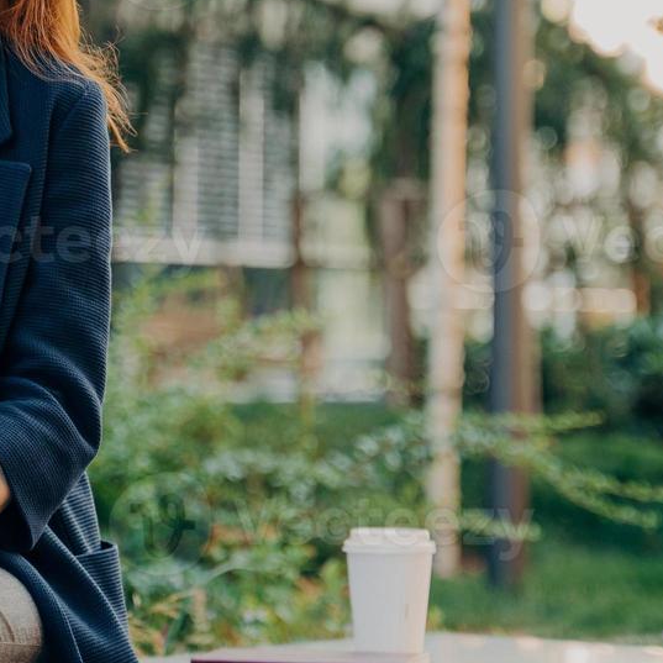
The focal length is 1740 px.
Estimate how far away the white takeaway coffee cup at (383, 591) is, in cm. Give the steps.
Opposite edges: (389, 527), (389, 654)
Physical span ≈ 20.0 cm
Span in the image = 654 - 527 = 127 px
Distance from the camera = focal length · physical span / span in the image = 1740 · 20.0 / 127 = 274.0 cm
